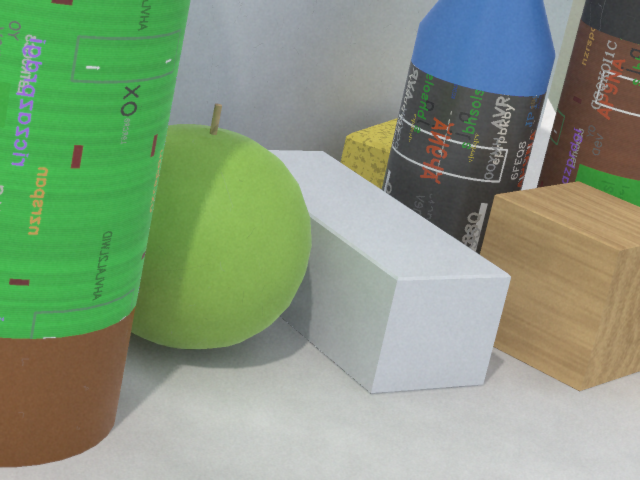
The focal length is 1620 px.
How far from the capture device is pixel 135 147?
44.1 centimetres

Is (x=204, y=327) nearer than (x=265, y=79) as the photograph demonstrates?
Yes

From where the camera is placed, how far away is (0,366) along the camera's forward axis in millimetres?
443

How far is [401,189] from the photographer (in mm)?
646

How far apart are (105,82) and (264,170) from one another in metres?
0.12

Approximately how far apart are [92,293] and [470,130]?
0.730 ft

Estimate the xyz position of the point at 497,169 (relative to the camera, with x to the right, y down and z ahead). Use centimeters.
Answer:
(6.9, -2.8, 63.5)

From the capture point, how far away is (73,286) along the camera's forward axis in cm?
44.3

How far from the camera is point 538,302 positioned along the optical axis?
1.964 ft

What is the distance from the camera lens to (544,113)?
996mm

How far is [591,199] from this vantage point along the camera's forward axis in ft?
2.05

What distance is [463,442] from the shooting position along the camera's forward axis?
0.53 m

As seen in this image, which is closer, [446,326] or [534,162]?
[446,326]

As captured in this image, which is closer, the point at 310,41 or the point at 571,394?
the point at 571,394

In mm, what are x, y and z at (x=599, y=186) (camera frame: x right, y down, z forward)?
(111, -21, 647)

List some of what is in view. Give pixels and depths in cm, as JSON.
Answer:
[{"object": "cube", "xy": [568, 281], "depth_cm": 58.9}]

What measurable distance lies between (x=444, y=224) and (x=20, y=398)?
238 mm
